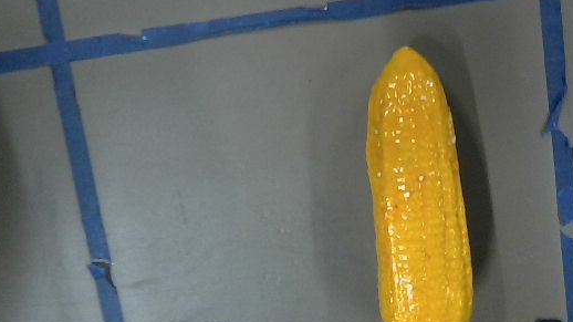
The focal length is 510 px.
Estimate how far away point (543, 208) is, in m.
0.254
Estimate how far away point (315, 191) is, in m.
0.251
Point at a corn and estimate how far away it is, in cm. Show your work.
Location: (425, 291)
Edge pixels: (373, 203), (462, 195)
Apparent span = √((462 − 373)² + (203 − 195)²) = 89 px
Physical span ≈ 3.9 cm
Depth = focal length × physical span / apparent span = 510 × 3.9 / 89 = 22.3 cm
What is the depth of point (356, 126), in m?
0.247
